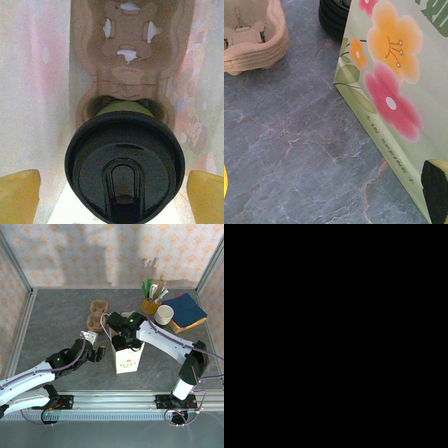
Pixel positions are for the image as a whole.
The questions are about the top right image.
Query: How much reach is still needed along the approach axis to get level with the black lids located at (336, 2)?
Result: ~23 cm
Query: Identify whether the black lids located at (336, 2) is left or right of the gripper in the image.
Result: right
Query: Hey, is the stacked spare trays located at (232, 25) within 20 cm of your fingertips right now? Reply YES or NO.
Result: NO
